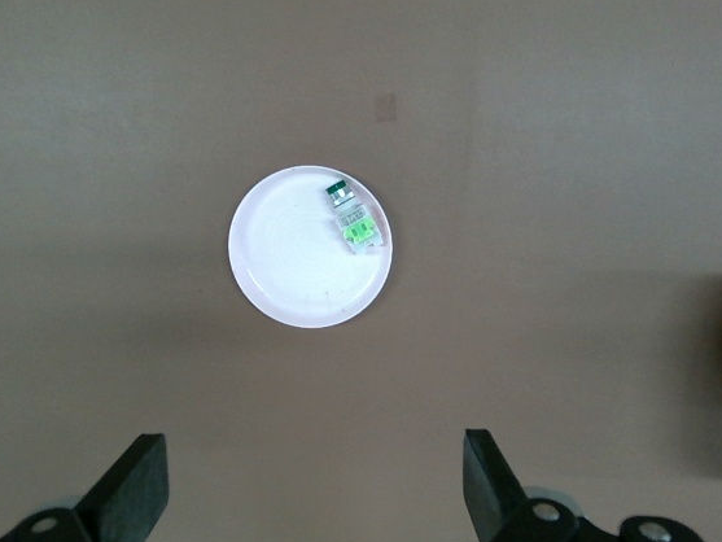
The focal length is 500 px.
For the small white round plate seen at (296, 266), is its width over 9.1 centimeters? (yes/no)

Yes

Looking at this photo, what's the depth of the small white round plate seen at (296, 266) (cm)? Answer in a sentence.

It's about 58.5 centimeters away.

